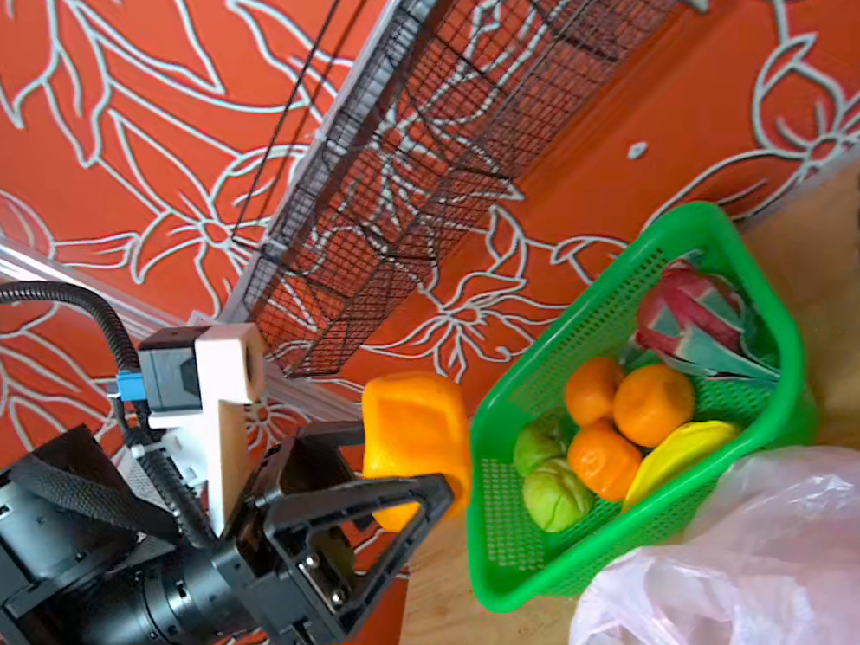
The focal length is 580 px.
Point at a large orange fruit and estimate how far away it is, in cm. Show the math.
Location: (414, 423)
Edges: (364, 444), (468, 443)
Apparent size = √((468 - 364)² + (444 - 443)²) = 104 px
True size ≈ 4.7 cm
Depth = focal length × true size / apparent size = 580 × 4.7 / 104 = 26.2 cm
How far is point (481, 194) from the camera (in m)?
0.63
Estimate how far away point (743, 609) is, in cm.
29.2
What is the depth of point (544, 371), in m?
0.68
